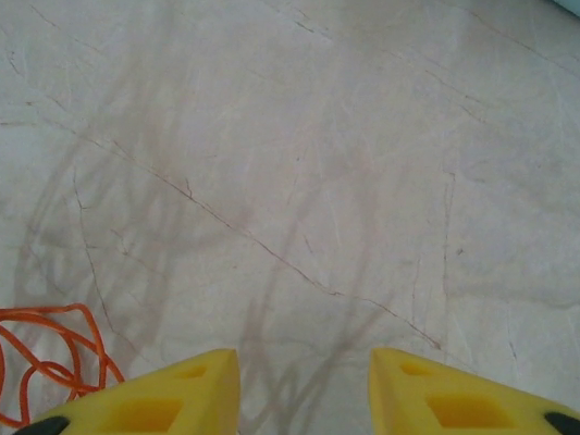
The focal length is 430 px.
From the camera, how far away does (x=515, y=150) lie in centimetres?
14.8

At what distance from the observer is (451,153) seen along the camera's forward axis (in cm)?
14.9

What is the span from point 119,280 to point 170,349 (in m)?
0.029

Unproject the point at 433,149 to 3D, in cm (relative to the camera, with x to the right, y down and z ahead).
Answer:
(5.1, -2.4, 15.0)

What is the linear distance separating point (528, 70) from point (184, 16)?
0.439 feet

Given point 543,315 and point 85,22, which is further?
point 85,22

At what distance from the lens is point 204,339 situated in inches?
5.47

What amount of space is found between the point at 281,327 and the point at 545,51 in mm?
140

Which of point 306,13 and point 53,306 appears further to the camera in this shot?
point 306,13

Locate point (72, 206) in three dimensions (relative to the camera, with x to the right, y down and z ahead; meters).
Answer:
(-0.077, -0.004, 0.153)

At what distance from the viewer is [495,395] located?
0.224 feet

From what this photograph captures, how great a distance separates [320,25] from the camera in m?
0.165

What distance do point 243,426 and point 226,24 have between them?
0.145 m

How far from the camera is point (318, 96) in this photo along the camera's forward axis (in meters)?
0.157

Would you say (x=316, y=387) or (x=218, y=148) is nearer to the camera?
(x=316, y=387)

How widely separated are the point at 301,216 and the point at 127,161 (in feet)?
0.219

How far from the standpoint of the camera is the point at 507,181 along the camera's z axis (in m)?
0.146

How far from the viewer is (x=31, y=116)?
0.533ft

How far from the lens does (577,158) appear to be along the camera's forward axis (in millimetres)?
146

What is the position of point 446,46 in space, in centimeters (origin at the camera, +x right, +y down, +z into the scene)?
(5.9, -6.5, 15.9)

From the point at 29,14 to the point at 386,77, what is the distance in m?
0.147
